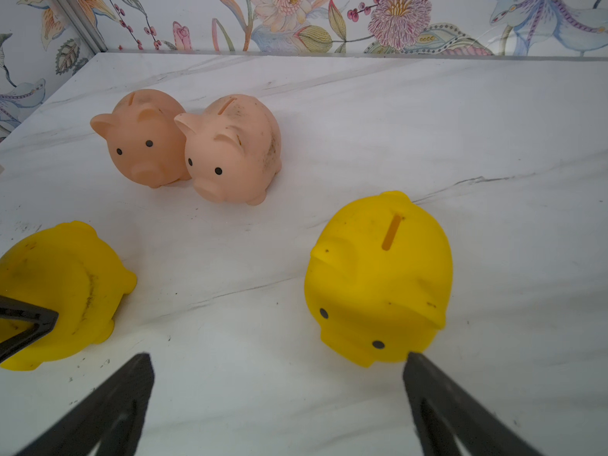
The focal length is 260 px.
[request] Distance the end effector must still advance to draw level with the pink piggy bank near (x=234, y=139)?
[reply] The pink piggy bank near (x=234, y=139): 7.0 inches.
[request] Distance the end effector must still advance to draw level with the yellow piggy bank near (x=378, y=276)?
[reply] The yellow piggy bank near (x=378, y=276): 2.4 inches.
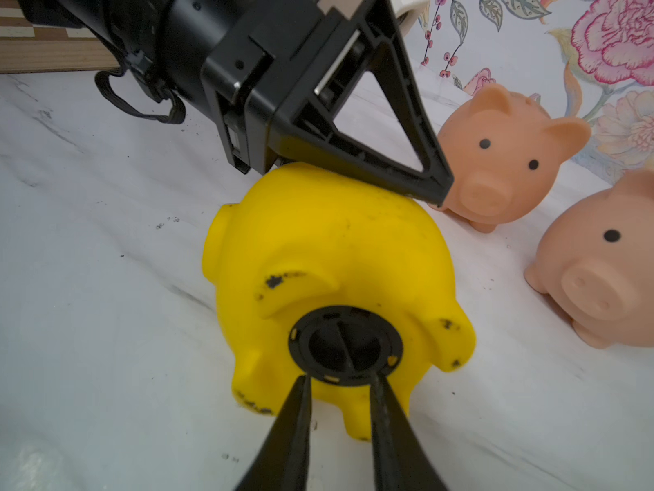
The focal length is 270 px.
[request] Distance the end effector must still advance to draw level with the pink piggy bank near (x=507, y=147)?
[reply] The pink piggy bank near (x=507, y=147): 5.8 inches.
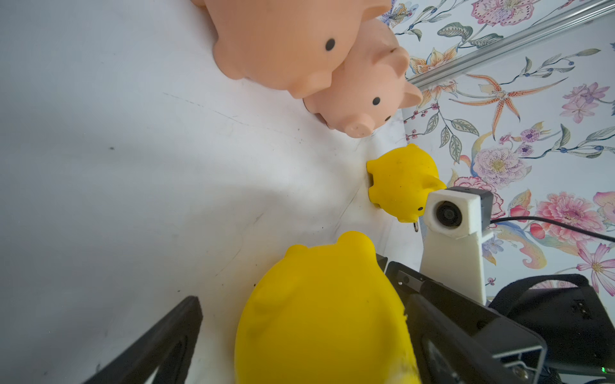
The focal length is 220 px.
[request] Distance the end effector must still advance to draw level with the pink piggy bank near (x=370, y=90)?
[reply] The pink piggy bank near (x=370, y=90): 6.2 inches.
